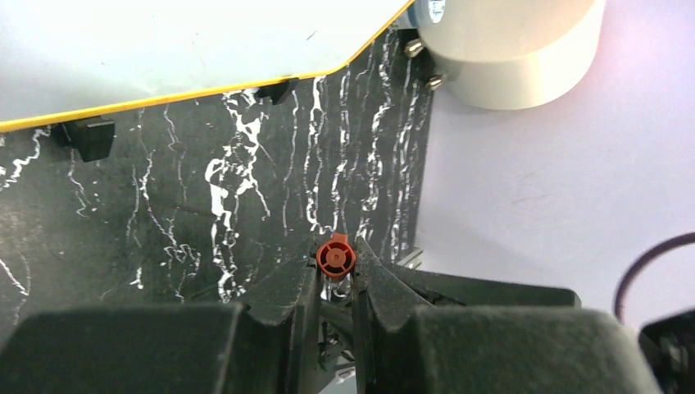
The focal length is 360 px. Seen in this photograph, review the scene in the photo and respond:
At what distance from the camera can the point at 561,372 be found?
0.031 metres

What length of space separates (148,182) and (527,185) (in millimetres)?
643

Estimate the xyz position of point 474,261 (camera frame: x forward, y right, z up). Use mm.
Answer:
(737, 279, -127)

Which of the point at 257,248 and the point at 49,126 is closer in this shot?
the point at 49,126

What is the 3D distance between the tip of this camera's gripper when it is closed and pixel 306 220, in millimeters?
266

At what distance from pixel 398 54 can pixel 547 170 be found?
1.155ft

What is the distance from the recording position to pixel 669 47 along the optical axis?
54.2 cm

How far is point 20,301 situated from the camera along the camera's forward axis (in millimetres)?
193

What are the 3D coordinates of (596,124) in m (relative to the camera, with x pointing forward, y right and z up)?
(0.600, 0.437, 0.130)

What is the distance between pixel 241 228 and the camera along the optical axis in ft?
1.070

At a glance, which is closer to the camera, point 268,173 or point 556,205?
point 268,173

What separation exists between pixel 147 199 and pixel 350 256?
0.617ft

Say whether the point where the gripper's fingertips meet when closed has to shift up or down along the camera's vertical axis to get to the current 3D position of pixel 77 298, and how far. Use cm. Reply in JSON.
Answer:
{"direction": "down", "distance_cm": 4.3}

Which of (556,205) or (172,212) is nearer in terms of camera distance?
(172,212)

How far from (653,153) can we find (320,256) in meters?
0.687

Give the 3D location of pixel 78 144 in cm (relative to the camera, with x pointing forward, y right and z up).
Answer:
(18.5, -13.9, 3.0)

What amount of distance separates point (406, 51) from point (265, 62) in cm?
36.0

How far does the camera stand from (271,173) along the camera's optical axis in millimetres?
346

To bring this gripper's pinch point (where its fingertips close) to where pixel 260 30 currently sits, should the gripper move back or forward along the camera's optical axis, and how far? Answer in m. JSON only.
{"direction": "forward", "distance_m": 0.057}

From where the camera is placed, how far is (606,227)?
0.611 m

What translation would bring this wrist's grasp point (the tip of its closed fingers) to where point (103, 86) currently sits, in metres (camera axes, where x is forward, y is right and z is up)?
(0.019, -0.112, 0.072)

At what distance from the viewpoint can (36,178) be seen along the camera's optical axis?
0.618 ft

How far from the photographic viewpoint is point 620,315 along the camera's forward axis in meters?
0.615

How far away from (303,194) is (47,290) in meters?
0.241

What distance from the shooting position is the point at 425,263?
0.795 meters

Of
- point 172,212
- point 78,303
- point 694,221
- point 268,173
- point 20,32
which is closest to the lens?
point 20,32

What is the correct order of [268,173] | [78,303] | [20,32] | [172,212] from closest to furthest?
[20,32] → [78,303] → [172,212] → [268,173]
